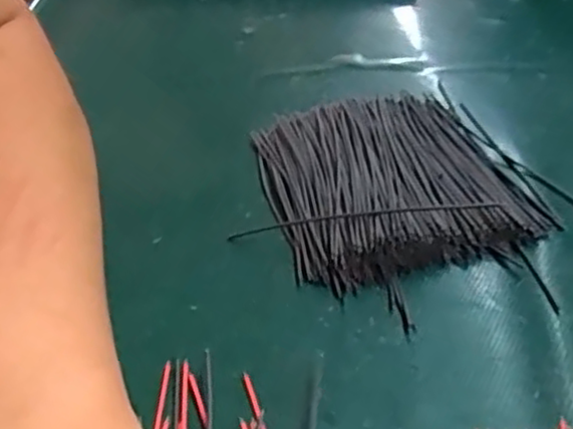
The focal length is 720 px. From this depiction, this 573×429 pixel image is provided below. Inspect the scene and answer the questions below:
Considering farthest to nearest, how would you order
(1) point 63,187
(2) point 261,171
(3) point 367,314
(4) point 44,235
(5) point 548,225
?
(2) point 261,171 → (5) point 548,225 → (3) point 367,314 → (1) point 63,187 → (4) point 44,235

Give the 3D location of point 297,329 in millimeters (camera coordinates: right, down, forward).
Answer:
(4, 43, 269)

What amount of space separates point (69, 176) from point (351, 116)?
0.160m

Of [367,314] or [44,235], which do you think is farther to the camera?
[367,314]

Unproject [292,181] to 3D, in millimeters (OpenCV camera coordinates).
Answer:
(3, -15, 335)

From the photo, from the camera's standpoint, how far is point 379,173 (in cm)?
32.4

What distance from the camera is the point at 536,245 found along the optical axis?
299 millimetres

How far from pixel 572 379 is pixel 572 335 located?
2.0 centimetres

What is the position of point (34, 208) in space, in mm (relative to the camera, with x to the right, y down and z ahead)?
(-79, -2, 225)

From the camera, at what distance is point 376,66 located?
437 mm

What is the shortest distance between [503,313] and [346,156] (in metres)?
0.106

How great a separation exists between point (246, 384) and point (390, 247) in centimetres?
8.0

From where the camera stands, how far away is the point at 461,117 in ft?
1.267

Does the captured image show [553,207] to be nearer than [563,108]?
Yes

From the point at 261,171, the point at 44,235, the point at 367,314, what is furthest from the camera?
the point at 261,171

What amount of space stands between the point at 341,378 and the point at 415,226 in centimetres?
7.3

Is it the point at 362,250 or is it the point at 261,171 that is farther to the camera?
the point at 261,171

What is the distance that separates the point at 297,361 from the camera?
25.8 cm

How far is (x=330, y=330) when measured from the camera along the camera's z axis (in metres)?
0.268

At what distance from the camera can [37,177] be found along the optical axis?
0.236 meters

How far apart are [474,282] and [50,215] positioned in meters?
0.162

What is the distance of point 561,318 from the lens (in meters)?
0.265

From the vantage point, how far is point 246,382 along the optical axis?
252 millimetres
